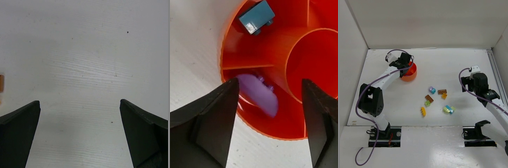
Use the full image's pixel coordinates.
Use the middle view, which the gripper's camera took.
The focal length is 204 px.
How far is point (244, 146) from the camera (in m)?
0.278
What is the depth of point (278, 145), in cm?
29.6
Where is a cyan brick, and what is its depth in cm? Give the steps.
Pixel: (257, 16)
Endpoints: (244, 27), (271, 8)
Apparent size = √((271 - 244)² + (27 - 8)²) = 33 px
True size ≈ 3.0 cm
Distance from the camera = focal length × true size / apparent size = 204 × 3.0 / 33 = 18.5 cm
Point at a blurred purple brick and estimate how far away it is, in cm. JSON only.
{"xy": [259, 92], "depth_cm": 20.1}
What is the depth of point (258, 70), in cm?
20.9
